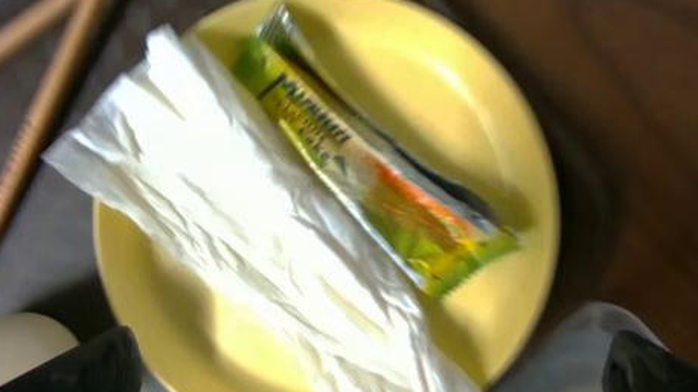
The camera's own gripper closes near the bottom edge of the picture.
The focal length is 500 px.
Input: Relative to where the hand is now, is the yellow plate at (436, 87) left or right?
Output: Right
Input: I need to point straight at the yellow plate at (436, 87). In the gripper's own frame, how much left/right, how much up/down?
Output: Right: 2.9 cm; up: 2.5 cm
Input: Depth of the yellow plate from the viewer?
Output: 20.6 cm
